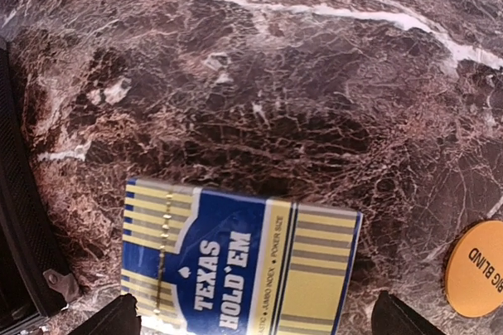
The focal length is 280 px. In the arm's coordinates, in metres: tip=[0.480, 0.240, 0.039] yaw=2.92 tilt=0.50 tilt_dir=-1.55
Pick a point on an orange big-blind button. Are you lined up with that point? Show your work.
Orange big-blind button: pixel (482, 274)
Going straight down, the gripper lands at: (257, 312)
Gap right in the image ≈ 0.107 m
Gap up in the image ≈ 0.004 m
Image right, in the arm's axes = (cos(yaw), sin(yaw)) = (cos(2.92), sin(2.92)) = (-0.976, 0.220)
Image up, in the arm's axes = (-sin(yaw), cos(yaw)) = (-0.220, -0.976)
Move = gap right * image right + gap up * image up = 0.107 * (-0.976, 0.220) + 0.004 * (-0.220, -0.976) = (-0.105, 0.020) m
Goal = tip + move = (0.480, 0.240) + (-0.105, 0.020) = (0.375, 0.260) m
Length of the move = sqrt((-0.105)^2 + 0.020^2) = 0.107 m
Lined up (within 0.02 m)? 0.107 >= 0.02, so no
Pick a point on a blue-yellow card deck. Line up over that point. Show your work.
Blue-yellow card deck: pixel (258, 268)
Going straight down, the gripper lands at: (257, 312)
Gap right in the image ≈ 0.000 m
Gap up in the image ≈ 0.017 m
Image right, in the arm's axes = (cos(yaw), sin(yaw)) = (cos(2.92), sin(2.92)) = (-0.976, 0.220)
Image up, in the arm's axes = (-sin(yaw), cos(yaw)) = (-0.220, -0.976)
Move = gap right * image right + gap up * image up = 0.000 * (-0.976, 0.220) + 0.017 * (-0.220, -0.976) = (-0.004, -0.017) m
Goal = tip + move = (0.480, 0.240) + (-0.004, -0.017) = (0.476, 0.223) m
Length of the move = sqrt((-0.004)^2 + (-0.017)^2) = 0.017 m
Already lined up (within 0.02 m)? 0.017 < 0.02, so yes
